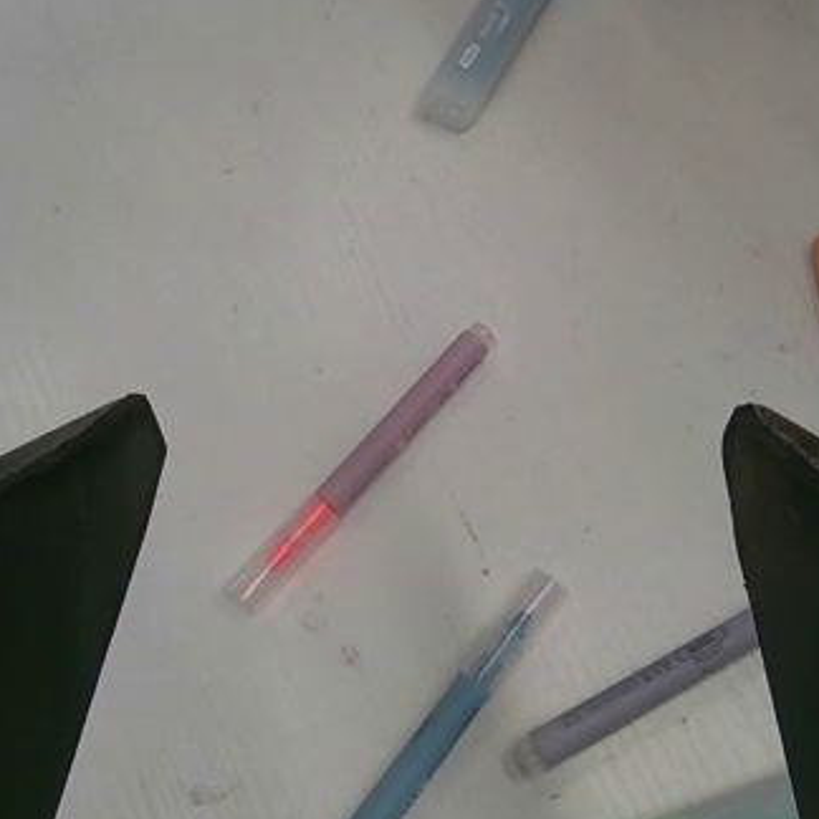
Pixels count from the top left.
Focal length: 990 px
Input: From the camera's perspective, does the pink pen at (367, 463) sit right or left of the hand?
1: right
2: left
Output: 2
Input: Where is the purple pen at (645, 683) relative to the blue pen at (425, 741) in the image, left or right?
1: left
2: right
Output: 2
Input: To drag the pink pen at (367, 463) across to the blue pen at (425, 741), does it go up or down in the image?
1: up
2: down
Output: 2
